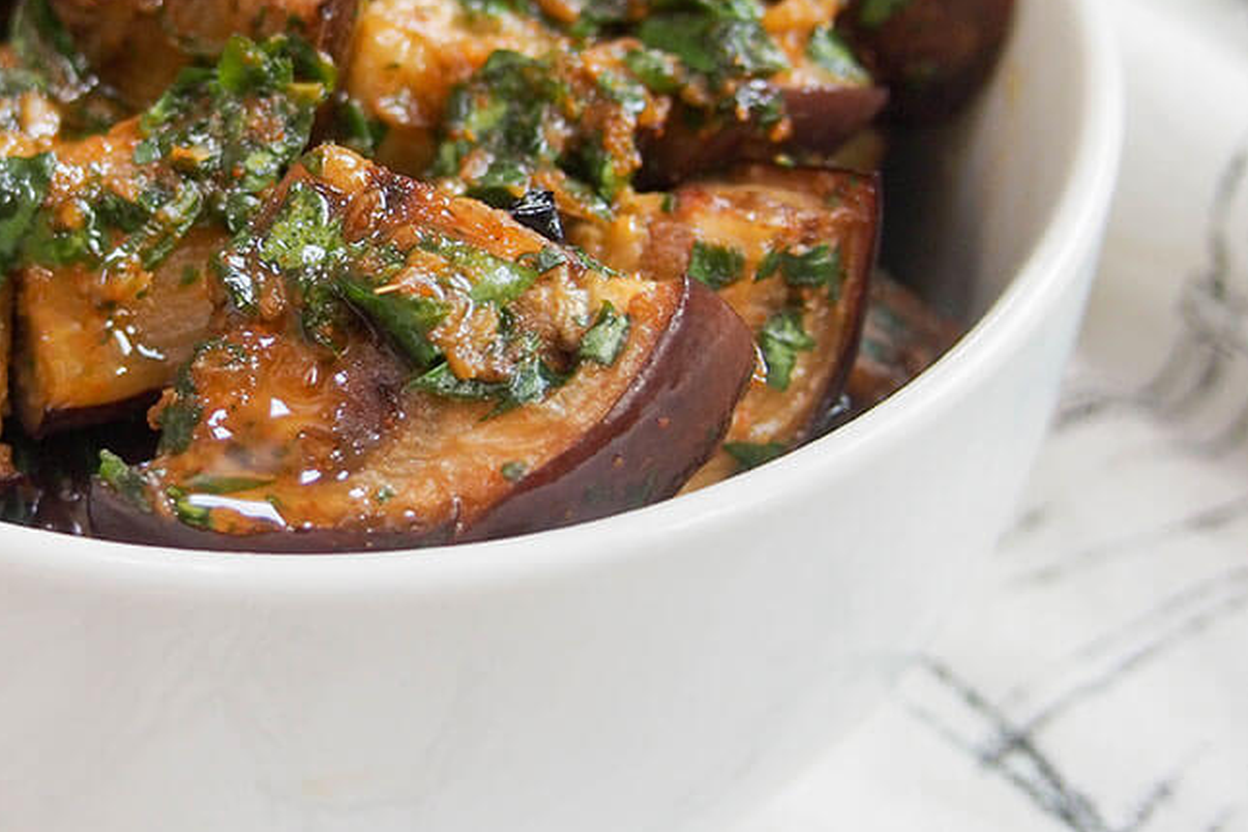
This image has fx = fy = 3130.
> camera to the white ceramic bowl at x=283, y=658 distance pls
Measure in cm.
22.6
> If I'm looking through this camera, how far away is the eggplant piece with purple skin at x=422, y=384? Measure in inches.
9.2
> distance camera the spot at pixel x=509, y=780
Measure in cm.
23.8
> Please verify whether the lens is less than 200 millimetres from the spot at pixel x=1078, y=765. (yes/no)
No.
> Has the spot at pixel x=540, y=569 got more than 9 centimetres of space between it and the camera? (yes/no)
Yes.
